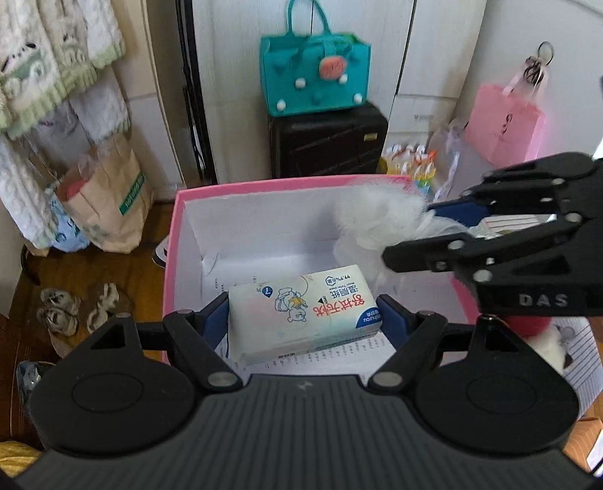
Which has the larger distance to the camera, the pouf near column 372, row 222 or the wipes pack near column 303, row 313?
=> The pouf is the farther one.
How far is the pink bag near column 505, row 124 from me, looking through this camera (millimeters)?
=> Approximately 724 mm.
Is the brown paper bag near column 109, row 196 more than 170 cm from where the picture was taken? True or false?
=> false
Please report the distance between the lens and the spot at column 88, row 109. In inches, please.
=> The spot at column 88, row 109 sits about 25.7 in away.
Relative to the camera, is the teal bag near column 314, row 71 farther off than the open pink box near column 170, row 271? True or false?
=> true
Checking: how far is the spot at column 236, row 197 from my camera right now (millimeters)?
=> About 225 mm from the camera.
